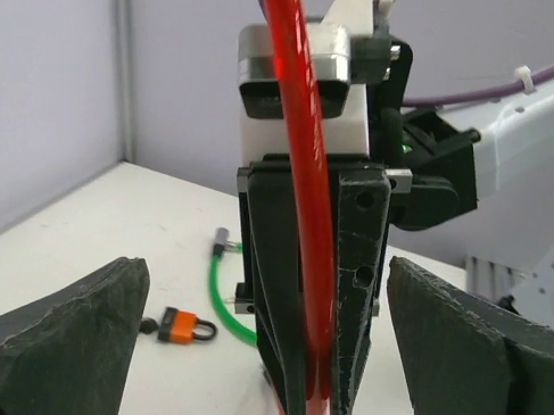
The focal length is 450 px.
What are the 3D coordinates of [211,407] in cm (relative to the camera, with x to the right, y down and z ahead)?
(-7.3, 22.1, 48.5)

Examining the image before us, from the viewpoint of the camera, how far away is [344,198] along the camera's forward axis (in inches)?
7.28

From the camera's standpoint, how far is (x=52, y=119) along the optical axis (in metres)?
0.763

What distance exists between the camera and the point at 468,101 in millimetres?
321

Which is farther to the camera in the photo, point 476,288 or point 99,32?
point 99,32

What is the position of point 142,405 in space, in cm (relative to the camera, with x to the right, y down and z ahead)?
(-14.6, 21.6, 47.6)

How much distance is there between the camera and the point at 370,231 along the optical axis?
0.188m

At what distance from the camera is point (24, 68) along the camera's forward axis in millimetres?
678

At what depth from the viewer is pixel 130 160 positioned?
97.7cm

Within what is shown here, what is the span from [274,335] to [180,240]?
0.549 metres

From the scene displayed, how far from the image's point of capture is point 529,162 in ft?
1.019

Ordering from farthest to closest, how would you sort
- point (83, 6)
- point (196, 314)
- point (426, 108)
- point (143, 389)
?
1. point (83, 6)
2. point (196, 314)
3. point (143, 389)
4. point (426, 108)

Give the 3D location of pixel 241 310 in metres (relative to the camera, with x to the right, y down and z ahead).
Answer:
(-0.020, 0.058, 0.248)

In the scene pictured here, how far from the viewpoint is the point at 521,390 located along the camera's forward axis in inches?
2.76

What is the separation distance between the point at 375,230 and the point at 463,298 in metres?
0.084

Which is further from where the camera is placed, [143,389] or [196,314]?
[196,314]

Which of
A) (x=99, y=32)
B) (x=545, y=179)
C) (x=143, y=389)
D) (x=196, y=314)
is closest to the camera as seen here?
(x=143, y=389)

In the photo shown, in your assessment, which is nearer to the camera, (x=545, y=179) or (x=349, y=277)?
(x=349, y=277)

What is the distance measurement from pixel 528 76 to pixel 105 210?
675mm

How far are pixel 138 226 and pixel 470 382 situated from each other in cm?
71.9

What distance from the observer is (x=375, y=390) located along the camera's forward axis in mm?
534

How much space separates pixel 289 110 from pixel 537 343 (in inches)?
3.66

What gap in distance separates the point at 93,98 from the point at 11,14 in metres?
0.222
